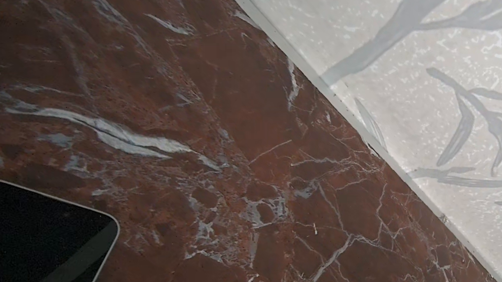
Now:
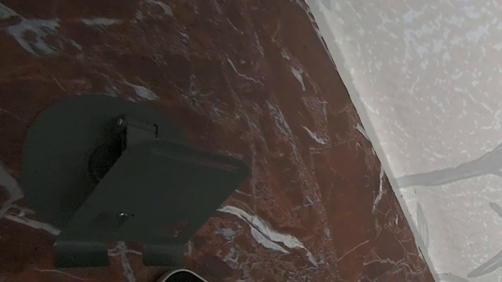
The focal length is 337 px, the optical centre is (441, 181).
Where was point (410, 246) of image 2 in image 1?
[356, 144]
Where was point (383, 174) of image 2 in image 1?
[295, 68]
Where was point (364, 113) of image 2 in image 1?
[250, 2]
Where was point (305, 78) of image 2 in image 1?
out of view
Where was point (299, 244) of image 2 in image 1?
[184, 148]
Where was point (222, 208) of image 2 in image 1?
[37, 111]
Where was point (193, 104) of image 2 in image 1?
out of view
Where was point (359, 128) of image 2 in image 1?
[241, 15]
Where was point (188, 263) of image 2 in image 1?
[2, 175]
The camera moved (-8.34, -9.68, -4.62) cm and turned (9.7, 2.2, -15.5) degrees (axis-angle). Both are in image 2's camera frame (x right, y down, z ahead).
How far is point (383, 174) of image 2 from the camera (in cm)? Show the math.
In image 1: (295, 68)
Lens distortion: small, but non-square pixels can throw off triangulation
Depth ~ 47.3 cm
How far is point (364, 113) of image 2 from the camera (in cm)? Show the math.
In image 1: (250, 2)
Lens distortion: small, but non-square pixels can throw off triangulation
Depth ~ 47.2 cm
